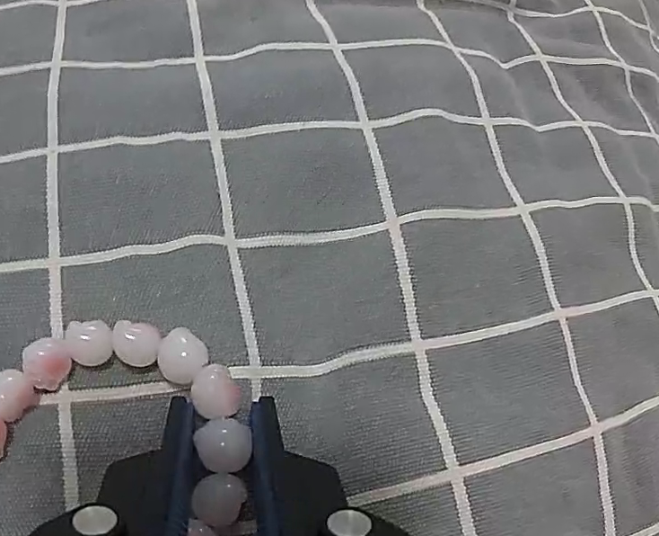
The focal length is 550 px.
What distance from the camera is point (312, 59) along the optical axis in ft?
0.596

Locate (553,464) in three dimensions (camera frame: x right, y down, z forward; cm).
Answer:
(6.4, 5.3, 13.8)

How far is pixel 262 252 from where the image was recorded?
14.6 cm

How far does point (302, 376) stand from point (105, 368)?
0.048 m

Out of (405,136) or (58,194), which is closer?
(58,194)

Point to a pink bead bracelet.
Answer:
[79, 347]

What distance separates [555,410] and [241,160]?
116mm

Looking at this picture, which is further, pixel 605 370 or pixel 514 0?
pixel 514 0

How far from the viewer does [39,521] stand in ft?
0.335

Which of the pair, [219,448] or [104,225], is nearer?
[219,448]

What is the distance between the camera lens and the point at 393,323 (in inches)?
5.75

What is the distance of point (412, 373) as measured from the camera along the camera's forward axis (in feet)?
0.462

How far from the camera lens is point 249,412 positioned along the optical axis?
0.116 meters

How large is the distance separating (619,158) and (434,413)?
5.37 inches

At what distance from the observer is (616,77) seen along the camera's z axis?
22.1 cm

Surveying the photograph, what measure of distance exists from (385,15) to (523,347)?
5.27 inches

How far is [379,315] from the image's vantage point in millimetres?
146

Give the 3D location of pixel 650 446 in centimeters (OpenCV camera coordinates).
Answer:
(10.4, 5.4, 14.7)
